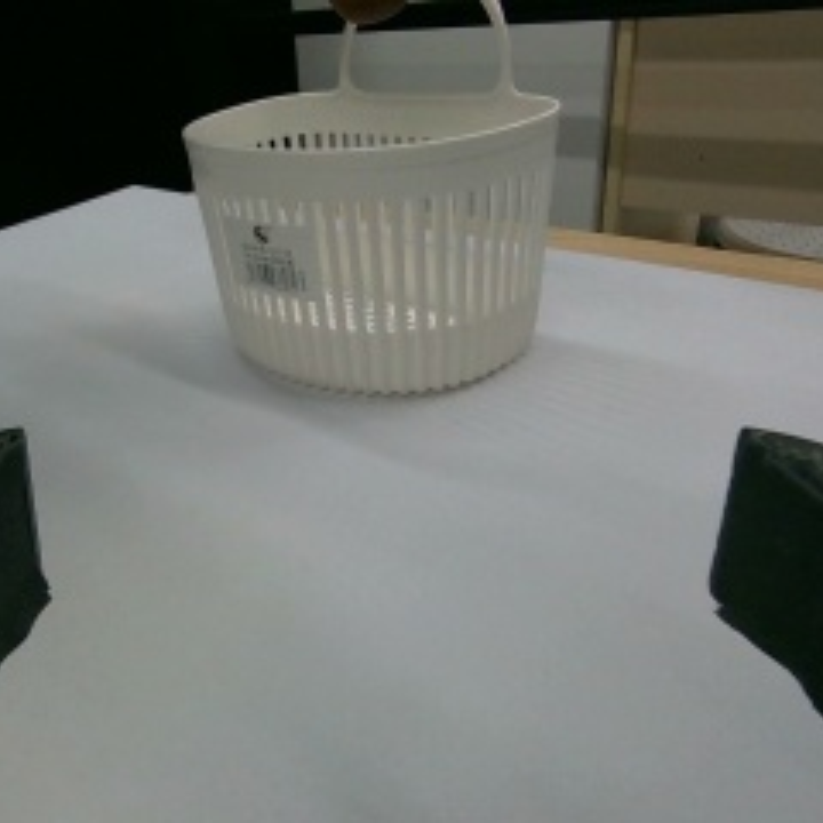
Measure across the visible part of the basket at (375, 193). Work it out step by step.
True span ≈ 13.9 cm
Opposite edges: (210, 246), (549, 174)
Span in the image = √((549 − 210)² + (246 − 174)²) = 347 px
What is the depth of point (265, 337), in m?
0.318
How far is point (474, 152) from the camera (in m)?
0.256
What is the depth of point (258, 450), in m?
0.283
